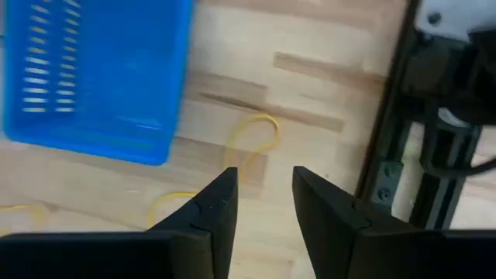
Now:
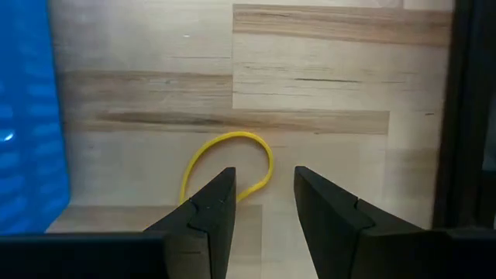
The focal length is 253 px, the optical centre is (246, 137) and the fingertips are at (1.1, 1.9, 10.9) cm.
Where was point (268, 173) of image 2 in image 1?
[275, 140]
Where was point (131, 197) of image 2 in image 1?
[205, 139]
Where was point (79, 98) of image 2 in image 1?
[190, 82]
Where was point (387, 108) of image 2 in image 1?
[343, 119]
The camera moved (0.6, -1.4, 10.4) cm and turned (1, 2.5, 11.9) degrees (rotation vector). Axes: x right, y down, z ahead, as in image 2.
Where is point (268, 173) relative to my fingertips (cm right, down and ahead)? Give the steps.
In image 1: (275, 140)
Lens distortion: small
Without the rotation = (275, 140) rotated by (-1, -2.5, -11.9) degrees = (264, 139)
Disparity in y = 139 - 173 = -34 px
Pixels from centre = 139 - 137 = 2 px
Depth = (focal length × move down - pixels from centre × move ahead) / disparity = (253 × (-1.4) - 2 × 10.4) / (-34) = (-354.2 - 20.8) / (-34) = -375 / (-34) = 11.0 cm
Right of the camera = (x - centre x) × depth / focal length = (268 - 246) × 11.0 / 253 = 1.0 cm
Down from the camera = (y - centre y) × depth / focal length = (173 - 137) × 11.0 / 253 = 1.6 cm
Offset = (right, down, depth) - fingertips = (1.0, 1.6, 11.0) - (1.1, 1.9, 10.9) = (-0.1, -0.3, 0.1) cm
Between the fingers? yes
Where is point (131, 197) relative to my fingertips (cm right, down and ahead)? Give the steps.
In image 1: (205, 139)
Lens distortion: small
Without the rotation = (205, 139) rotated by (-1, -2.5, -11.9) degrees = (195, 153)
Disparity in x = 195 - 131 = 64 px
Pixels from centre = 195 - 246 = -51 px
Depth = (focal length × move right - pixels from centre × move ahead) / disparity = (253 × 0.6 - (-51) × 10.4) / 64 = (151.8 - (-530.4)) / 64 = 682.2 / 64 = 10.7 cm
Right of the camera = (x - centre x) × depth / focal length = (131 - 246) × 10.7 / 253 = -4.9 cm
Down from the camera = (y - centre y) × depth / focal length = (197 - 137) × 10.7 / 253 = 2.5 cm
Offset = (right, down, depth) - fingertips = (-4.9, 2.5, 10.7) - (1.1, 1.9, 10.9) = (-6.0, 0.6, -0.2) cm
Between the fingers? no
